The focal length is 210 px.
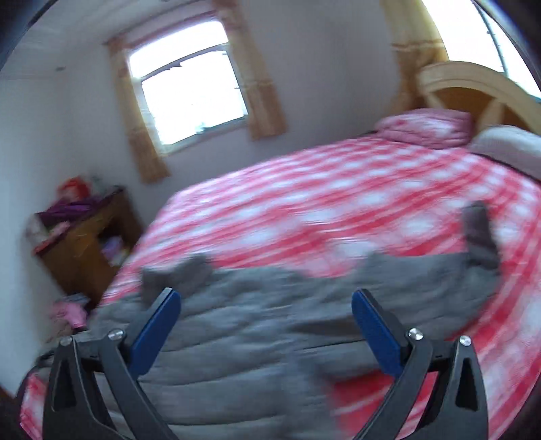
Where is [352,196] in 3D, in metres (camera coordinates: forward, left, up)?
(0.576, -0.264, 0.103)

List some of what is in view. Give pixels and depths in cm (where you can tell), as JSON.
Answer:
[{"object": "bed", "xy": [338, 202], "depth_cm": 56.6}, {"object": "wooden headboard", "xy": [473, 91]}]

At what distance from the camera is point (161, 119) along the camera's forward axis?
1.876 m

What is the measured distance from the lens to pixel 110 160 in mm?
1842

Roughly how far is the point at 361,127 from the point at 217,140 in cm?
165.9

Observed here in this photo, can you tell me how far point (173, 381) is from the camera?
0.727 ft

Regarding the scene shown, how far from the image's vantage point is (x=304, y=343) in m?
0.229

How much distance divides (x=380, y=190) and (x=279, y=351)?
0.539 m

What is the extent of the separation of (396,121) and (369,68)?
1.113m

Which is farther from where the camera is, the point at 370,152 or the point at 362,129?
the point at 362,129

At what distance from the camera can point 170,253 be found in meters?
0.607

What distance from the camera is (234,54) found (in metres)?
1.515

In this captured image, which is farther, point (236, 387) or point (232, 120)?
point (232, 120)

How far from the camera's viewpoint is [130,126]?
1.666 m

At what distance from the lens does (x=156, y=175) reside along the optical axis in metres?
1.961

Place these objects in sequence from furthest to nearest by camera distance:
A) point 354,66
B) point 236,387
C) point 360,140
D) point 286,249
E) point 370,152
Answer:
point 354,66
point 360,140
point 370,152
point 286,249
point 236,387

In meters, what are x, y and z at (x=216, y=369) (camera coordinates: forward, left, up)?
(0.233, 0.065, -0.188)
